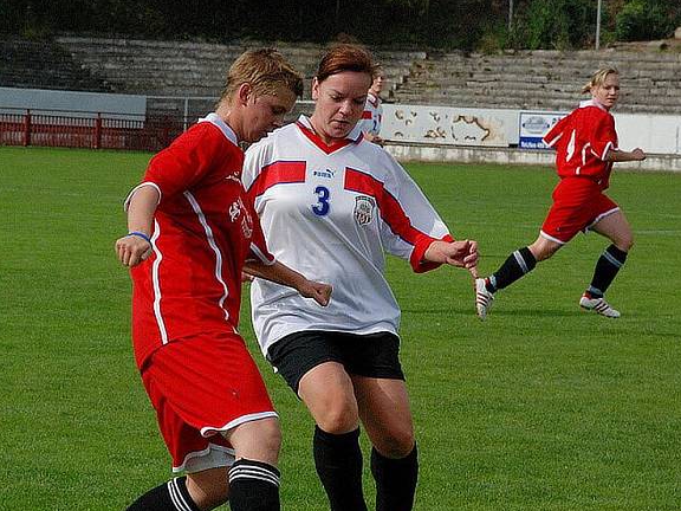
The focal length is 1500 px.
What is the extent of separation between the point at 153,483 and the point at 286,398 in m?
2.37

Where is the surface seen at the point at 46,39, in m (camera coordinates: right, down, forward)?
(-11.33, -8.32, 58.33)

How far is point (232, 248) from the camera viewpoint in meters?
5.06

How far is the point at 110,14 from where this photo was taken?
206 ft

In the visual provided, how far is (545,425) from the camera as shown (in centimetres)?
840

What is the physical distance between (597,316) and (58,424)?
6447 mm

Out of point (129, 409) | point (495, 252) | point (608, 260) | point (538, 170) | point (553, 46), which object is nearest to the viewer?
point (129, 409)

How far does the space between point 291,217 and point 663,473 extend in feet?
8.60

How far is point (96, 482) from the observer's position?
6.75m

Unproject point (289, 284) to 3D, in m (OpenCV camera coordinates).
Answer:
(-0.18, 0.10, 5.36)

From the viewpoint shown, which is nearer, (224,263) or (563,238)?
(224,263)

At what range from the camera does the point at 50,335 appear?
1102 centimetres

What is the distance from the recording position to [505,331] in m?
12.1

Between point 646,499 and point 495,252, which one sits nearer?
point 646,499

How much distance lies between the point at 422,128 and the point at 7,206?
2456 centimetres

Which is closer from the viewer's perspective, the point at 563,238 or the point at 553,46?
the point at 563,238

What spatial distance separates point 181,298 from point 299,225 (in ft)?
3.46

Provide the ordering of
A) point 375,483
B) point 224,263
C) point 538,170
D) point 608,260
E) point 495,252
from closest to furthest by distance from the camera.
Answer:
point 224,263 → point 375,483 → point 608,260 → point 495,252 → point 538,170

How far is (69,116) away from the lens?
1815 inches

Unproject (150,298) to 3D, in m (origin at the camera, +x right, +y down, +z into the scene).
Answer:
(-0.61, 0.14, 4.86)

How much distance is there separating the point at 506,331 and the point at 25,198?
1365cm

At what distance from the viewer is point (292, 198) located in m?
5.77

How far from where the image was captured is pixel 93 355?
33.6ft
